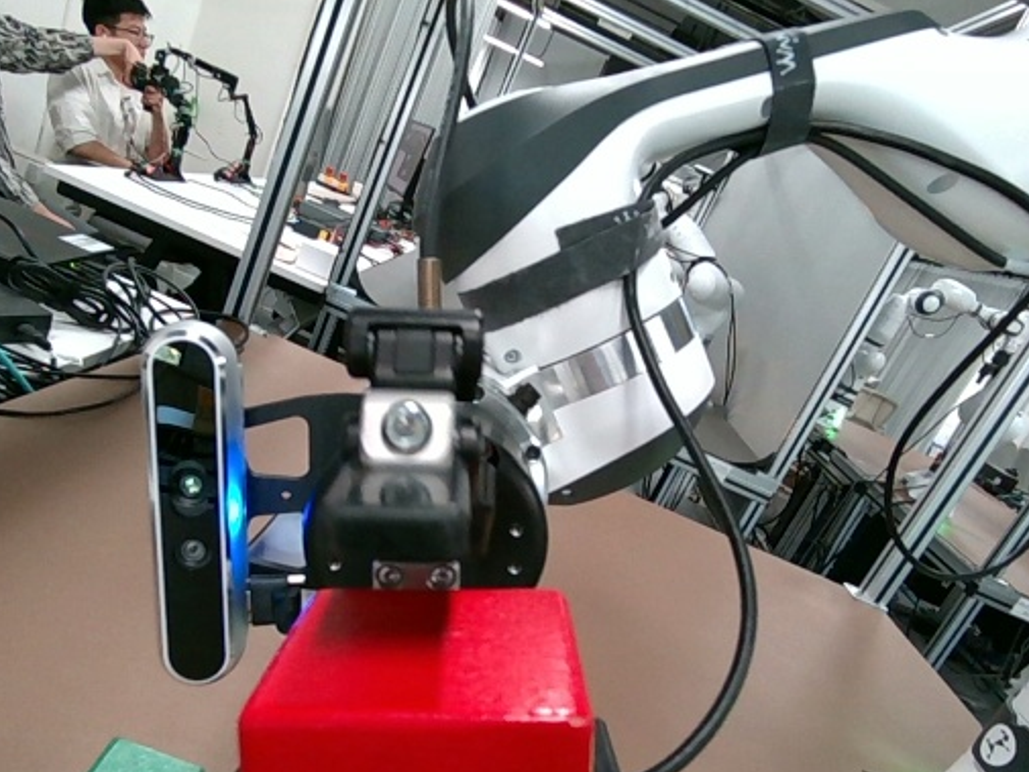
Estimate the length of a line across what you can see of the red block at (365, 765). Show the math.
True size ~ 4.9 cm
Edge pixels: (241, 765), (589, 765)
Size in pixels = 589 - 241 = 348 px
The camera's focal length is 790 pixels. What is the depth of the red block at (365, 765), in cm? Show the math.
Depth = focal length * true size / size in pixels = 790 * 4.9 / 348 = 11.1 cm
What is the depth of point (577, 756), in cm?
10.8
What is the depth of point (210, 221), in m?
2.174
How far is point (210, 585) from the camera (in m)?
0.235
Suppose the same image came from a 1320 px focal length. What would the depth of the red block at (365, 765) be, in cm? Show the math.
Depth = focal length * true size / size in pixels = 1320 * 4.9 / 348 = 18.6 cm
